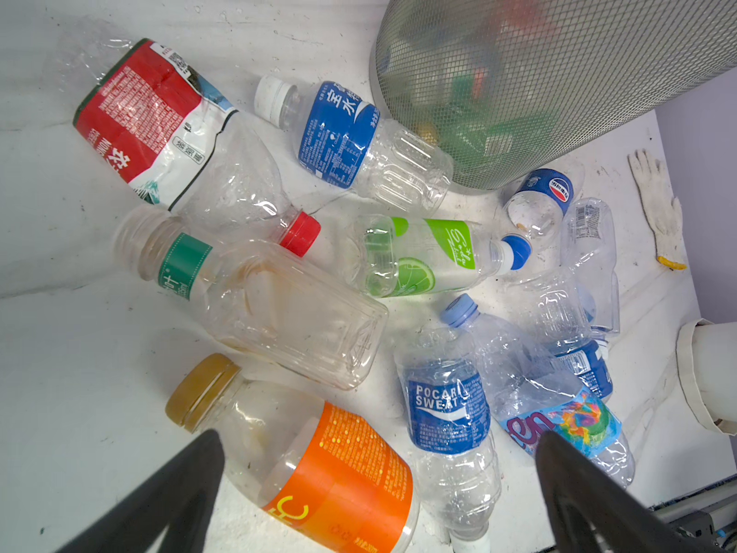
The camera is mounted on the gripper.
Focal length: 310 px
Q1. Say how far the point at (17, 521) is from the orange bottle at (346, 478). (in inches) Round it.
A1. 6 inches

Q2. Let me know the depth of the point at (733, 297). (in inches) Round it.
A2. 21 inches

Q3. What's the length of the vector from the bottles at (470, 96) to the point at (733, 297), in inches? Round it.
A3. 27 inches

Q4. Which one is closer up, the bottles at (470, 96) or the orange bottle at (346, 478)?
A4. the orange bottle

Q5. Is the point at (636, 454) at less than 9 inches from the camera?
A5. no

Q6. Range to the point at (174, 106), in inches? Round it.
A6. 8 inches

Q7. Of the point at (32, 62) and the point at (17, 521), which one is farther from the camera?
A7. the point at (32, 62)

